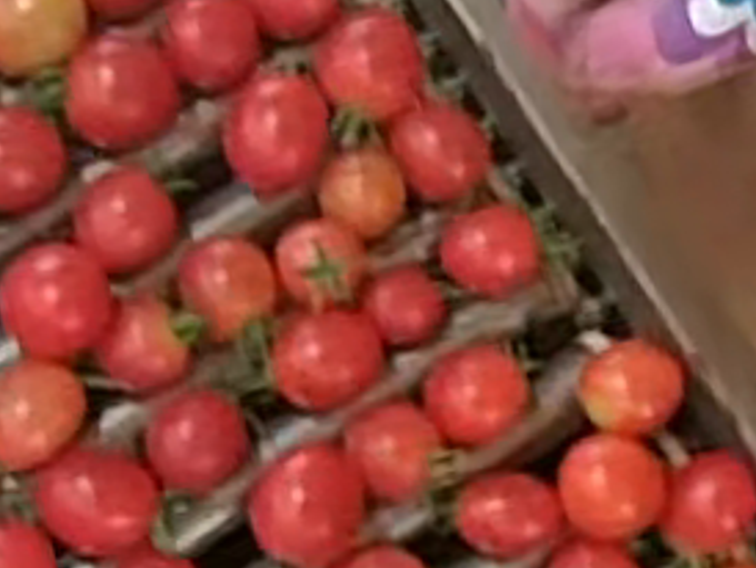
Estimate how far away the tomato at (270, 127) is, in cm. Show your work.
Opposite edges: (277, 73), (277, 198)
Real size ≈ 3.6 cm
Size in pixels = 198 - 73 = 125 px
Focal length ≈ 1860 px
Depth = focal length * real size / size in pixels = 1860 * 3.6 / 125 = 53.6 cm
